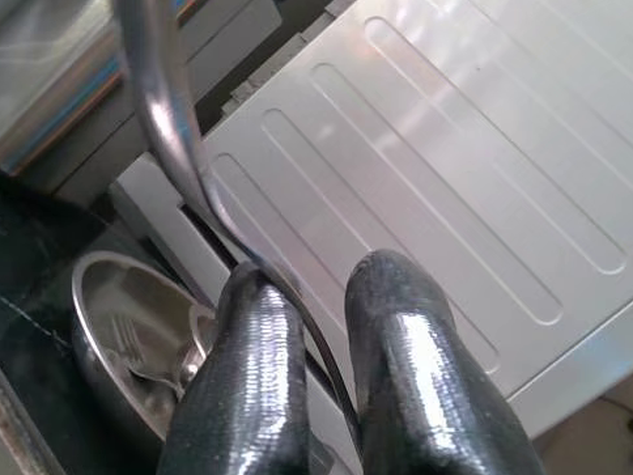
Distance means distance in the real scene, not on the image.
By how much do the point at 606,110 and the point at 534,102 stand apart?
74 millimetres

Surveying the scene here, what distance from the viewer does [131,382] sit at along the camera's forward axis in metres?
0.29

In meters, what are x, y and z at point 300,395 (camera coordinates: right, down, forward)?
(-0.002, 0.020, 0.065)

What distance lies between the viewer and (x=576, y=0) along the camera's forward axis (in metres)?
0.60

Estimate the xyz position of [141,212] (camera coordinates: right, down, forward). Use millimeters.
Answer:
(-209, -29, 607)

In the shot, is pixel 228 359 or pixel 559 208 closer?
pixel 228 359

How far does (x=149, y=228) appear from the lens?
23.75 inches

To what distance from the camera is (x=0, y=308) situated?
0.25 metres

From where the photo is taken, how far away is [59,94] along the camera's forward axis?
33.4 centimetres

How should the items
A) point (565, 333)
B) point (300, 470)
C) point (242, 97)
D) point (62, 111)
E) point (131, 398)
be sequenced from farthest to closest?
point (242, 97) → point (565, 333) → point (62, 111) → point (131, 398) → point (300, 470)

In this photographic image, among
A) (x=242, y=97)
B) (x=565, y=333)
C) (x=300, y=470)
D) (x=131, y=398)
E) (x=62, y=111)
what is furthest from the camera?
(x=242, y=97)

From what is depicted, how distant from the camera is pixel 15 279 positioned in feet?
0.91

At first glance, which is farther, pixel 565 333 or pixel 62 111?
pixel 565 333

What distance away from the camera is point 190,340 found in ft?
1.17

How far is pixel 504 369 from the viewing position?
560mm

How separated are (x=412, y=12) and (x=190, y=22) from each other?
0.35 m

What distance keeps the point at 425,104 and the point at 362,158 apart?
9.4 cm

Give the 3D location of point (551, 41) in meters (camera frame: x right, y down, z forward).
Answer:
(0.260, -0.217, 0.596)

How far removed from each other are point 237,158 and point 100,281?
336 mm

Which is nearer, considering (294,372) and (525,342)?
(294,372)

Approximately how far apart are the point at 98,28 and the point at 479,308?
45.9 cm

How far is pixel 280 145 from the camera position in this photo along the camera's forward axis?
62.1 cm

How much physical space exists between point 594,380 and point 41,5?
1.986 feet
